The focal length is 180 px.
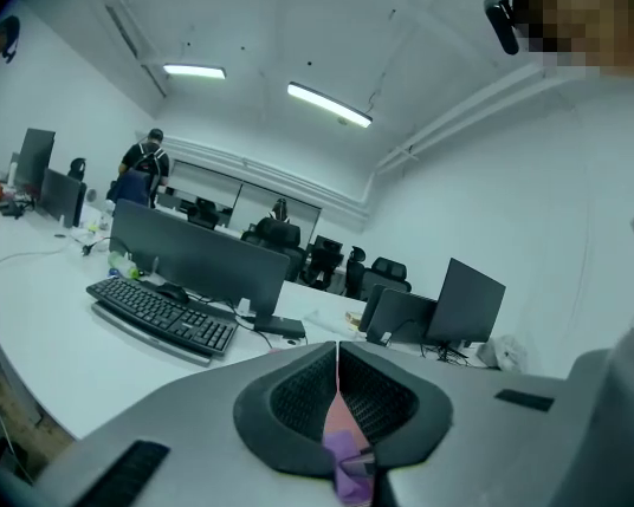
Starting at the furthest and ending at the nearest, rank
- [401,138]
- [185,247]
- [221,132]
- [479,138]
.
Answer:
[221,132] → [401,138] → [479,138] → [185,247]

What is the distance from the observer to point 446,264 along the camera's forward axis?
150.3 centimetres

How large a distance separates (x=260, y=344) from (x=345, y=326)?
0.393 meters

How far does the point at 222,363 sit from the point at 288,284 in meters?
0.860

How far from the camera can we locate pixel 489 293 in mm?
692

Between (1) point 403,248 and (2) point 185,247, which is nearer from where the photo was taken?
(2) point 185,247

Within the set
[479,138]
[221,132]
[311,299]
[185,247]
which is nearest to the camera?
[185,247]

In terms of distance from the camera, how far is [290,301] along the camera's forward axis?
0.922 metres

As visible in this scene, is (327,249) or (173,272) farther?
(327,249)

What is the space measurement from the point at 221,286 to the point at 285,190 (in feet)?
10.784

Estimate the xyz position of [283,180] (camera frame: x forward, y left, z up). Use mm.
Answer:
(3365, 675, 1433)

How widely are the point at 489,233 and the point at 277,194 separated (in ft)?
11.735

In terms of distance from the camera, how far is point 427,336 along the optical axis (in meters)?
0.633

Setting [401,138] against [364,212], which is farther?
[364,212]

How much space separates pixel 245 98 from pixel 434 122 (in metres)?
3.348

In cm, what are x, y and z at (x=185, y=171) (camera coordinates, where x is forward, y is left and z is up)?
(343.7, 301.8, 183.1)

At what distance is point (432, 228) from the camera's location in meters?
1.834

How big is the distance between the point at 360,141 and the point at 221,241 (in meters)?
3.421

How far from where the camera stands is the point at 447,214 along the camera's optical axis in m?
1.648

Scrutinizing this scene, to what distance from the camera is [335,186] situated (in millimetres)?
3430

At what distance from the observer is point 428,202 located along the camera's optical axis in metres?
2.011

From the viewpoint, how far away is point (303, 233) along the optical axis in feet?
12.443

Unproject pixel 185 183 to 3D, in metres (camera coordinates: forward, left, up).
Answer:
(3.474, 2.994, 1.557)
